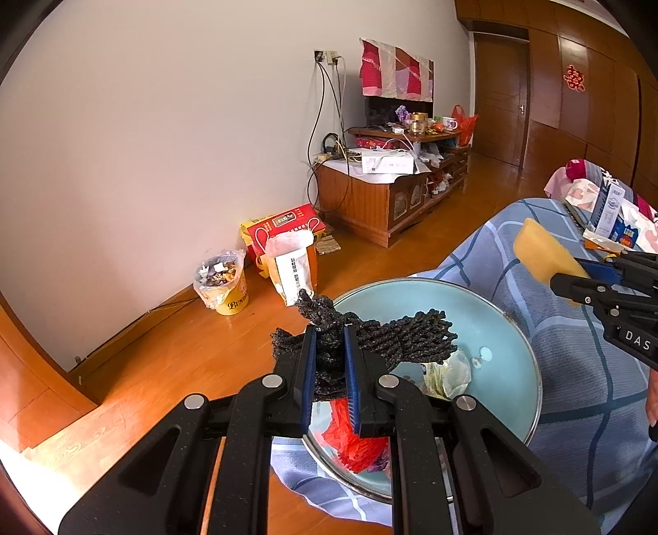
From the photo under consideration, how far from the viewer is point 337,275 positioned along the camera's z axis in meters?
1.200

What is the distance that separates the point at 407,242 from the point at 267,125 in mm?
974

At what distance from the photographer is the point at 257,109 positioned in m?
0.976

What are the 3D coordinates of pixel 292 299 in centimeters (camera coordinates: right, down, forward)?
(-15.6, 11.8, 105.3)

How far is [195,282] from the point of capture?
93.5cm

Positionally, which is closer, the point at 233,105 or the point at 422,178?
the point at 233,105

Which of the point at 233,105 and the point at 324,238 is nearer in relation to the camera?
the point at 233,105

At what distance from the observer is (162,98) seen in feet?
2.143

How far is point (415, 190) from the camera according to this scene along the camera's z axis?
1.339m

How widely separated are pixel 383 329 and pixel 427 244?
1.345m

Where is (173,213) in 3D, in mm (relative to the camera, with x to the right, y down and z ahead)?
(-669, -246, 917)

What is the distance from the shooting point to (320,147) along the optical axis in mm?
1336

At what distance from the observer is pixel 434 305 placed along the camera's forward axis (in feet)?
0.876

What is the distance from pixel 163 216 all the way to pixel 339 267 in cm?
85.8

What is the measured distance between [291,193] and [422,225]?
83.4 centimetres

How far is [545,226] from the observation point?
1.054ft

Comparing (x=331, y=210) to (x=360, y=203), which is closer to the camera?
(x=360, y=203)

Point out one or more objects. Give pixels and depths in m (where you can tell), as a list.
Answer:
- blue checked cloth (576, 371)
- red plastic bag (356, 443): 0.196 m
- yellow sponge (543, 255): 0.141 m
- pale blue basin (510, 329): 0.202 m
- black foam net (370, 338)
- crumpled white wrapper (450, 373): 0.256 m
